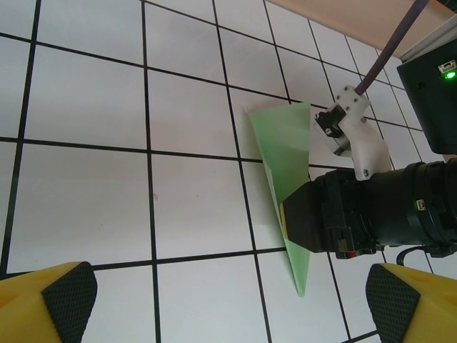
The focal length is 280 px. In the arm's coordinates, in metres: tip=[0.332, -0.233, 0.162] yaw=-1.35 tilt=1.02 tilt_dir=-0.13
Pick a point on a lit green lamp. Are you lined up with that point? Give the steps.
Lit green lamp: pixel (450, 75)
Spot straight below the gripper: (131, 296)
Offset right in the image ≈ 0.100 m
Offset up in the image ≈ 0.098 m
Image right, in the arm's axes = (cos(yaw), sin(yaw)) = (cos(-1.35), sin(-1.35)) = (0.219, -0.976)
Image up, in the arm's axes = (-sin(yaw), cos(yaw)) = (0.976, 0.219)
Move = offset right × image right + offset up × image up = 0.100 × (0.219, -0.976) + 0.098 × (0.976, 0.219) = (0.118, -0.076) m
Goal = tip + move = (0.332, -0.233) + (0.118, -0.076) = (0.450, -0.309) m
Length of the move = √(0.118² + (-0.076)²) = 0.140 m
Lined up (within 0.02 m)? 0.140 ≥ 0.02, so no
